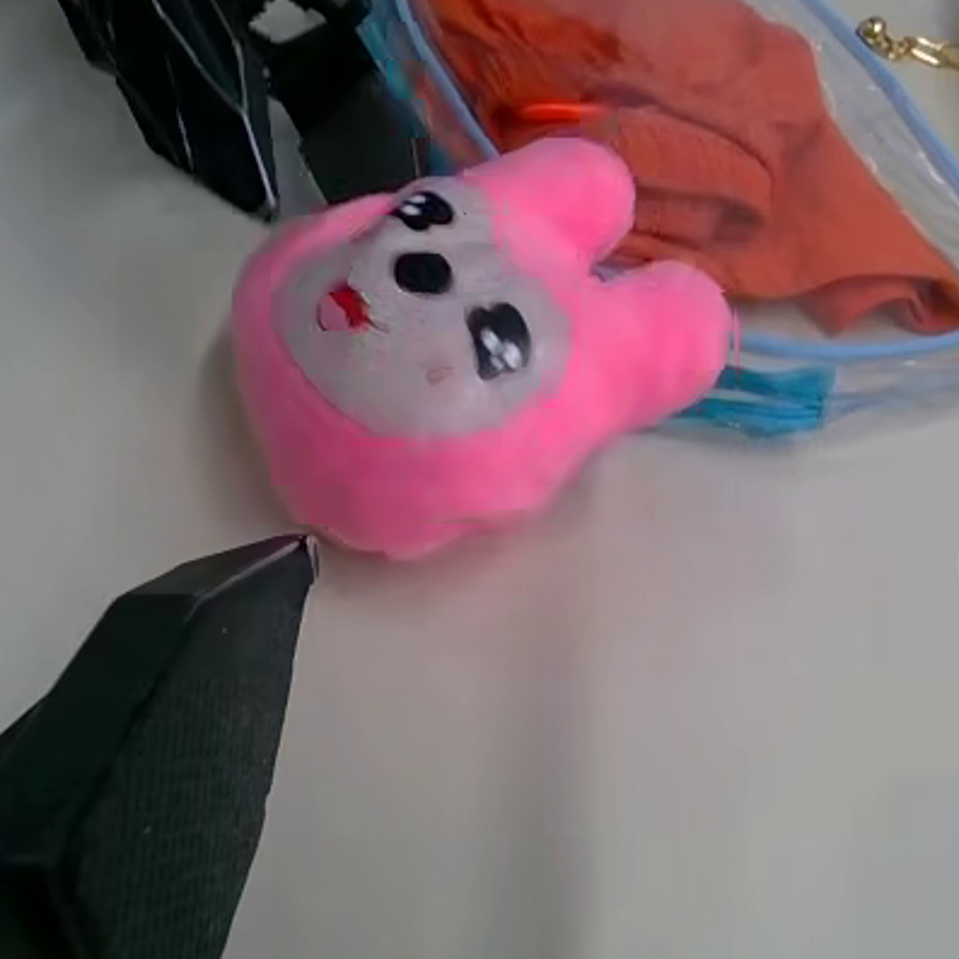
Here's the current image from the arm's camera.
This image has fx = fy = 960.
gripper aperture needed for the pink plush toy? 0.094 meters
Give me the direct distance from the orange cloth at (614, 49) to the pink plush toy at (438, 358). 0.191 meters
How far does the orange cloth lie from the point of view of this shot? 0.315 meters
